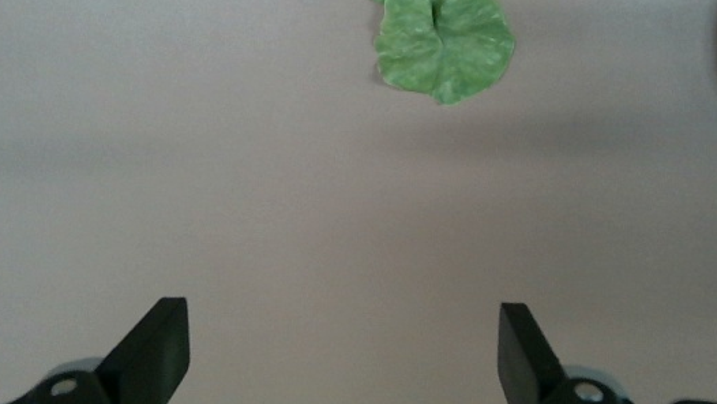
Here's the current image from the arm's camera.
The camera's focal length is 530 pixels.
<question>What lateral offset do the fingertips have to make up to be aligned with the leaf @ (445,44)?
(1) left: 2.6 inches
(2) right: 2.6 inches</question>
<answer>2</answer>
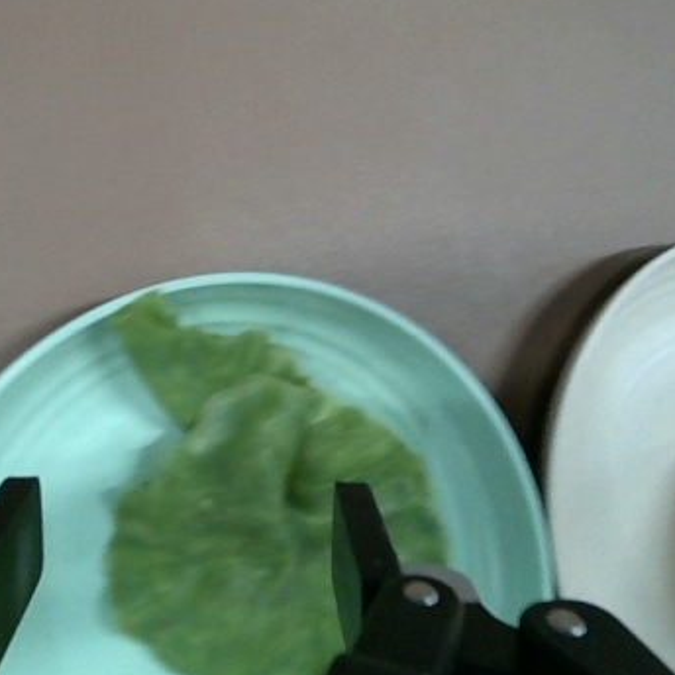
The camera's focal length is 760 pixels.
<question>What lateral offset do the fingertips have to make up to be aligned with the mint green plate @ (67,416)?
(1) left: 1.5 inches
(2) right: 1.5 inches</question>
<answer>1</answer>
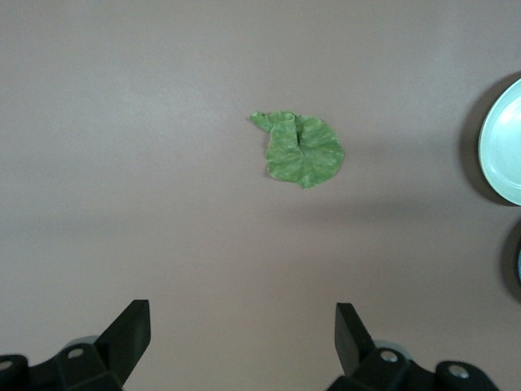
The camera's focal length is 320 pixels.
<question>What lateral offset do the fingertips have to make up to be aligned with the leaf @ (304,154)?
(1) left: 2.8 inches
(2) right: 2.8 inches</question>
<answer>2</answer>
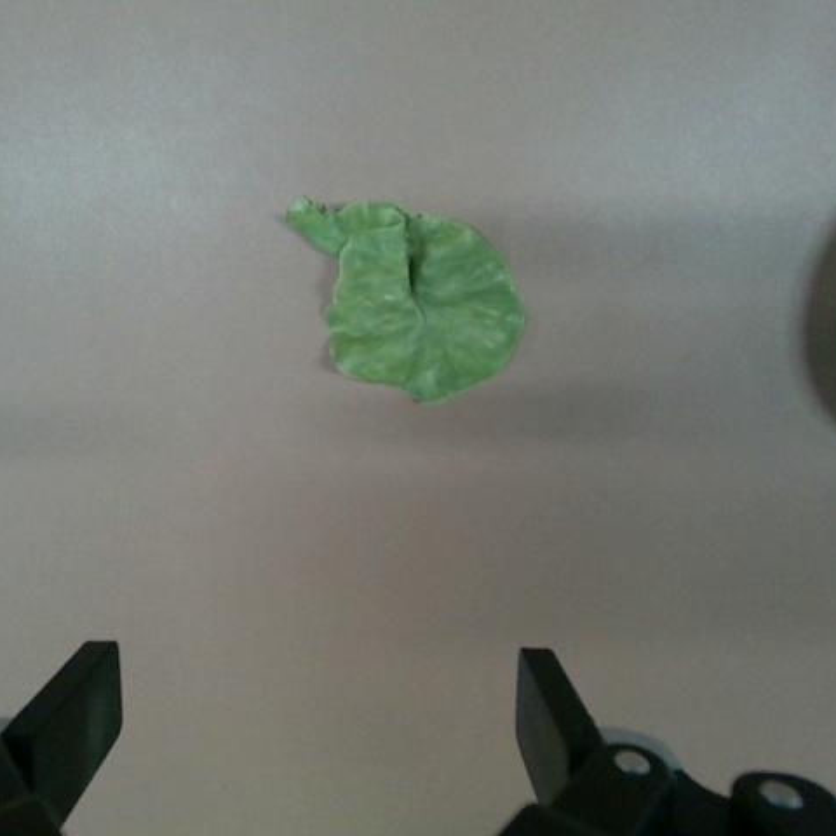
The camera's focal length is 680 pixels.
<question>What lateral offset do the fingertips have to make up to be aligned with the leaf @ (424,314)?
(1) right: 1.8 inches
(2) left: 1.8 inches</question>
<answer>1</answer>
